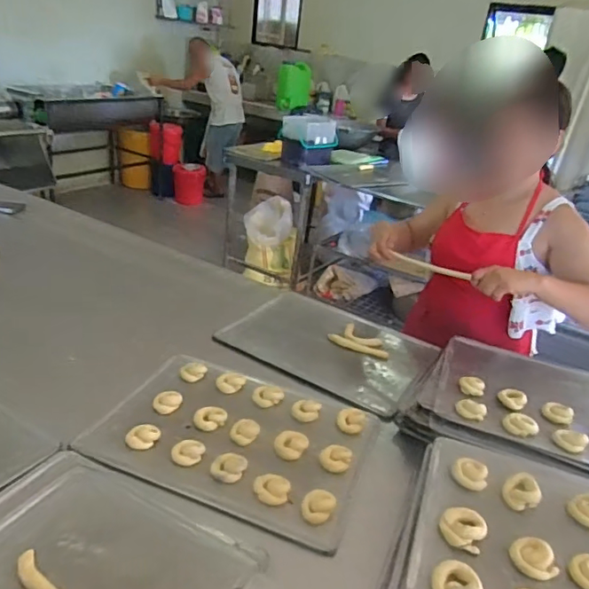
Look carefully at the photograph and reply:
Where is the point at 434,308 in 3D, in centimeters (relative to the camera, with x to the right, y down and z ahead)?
(39.0, 3.8, 146.0)

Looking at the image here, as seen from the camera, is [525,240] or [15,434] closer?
[15,434]

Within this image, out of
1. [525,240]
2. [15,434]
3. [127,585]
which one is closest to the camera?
[127,585]

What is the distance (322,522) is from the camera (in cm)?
77.6

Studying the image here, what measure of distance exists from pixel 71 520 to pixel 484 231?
1.062 m

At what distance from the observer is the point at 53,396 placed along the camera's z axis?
95.7cm

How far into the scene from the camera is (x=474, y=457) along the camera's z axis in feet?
2.730

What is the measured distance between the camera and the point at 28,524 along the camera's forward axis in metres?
0.696

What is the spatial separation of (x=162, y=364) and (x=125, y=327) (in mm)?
232

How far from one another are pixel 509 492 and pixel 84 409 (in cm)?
71.8

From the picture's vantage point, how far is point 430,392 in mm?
1006

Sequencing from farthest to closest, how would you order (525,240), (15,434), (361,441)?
(525,240)
(361,441)
(15,434)

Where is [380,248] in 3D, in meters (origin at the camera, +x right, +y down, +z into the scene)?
(0.213, -0.114, 1.300)

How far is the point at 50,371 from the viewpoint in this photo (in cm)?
104.9

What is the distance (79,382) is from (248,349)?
1.177 feet

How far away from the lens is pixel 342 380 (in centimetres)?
116.7

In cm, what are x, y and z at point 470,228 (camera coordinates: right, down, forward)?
(43.7, -16.4, 129.9)

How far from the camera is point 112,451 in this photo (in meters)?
0.845

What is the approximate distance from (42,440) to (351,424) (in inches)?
20.98

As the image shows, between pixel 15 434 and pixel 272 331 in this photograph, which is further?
pixel 272 331

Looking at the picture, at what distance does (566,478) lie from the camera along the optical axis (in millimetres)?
826

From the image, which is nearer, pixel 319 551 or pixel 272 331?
pixel 319 551

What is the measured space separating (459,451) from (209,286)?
3.008 ft
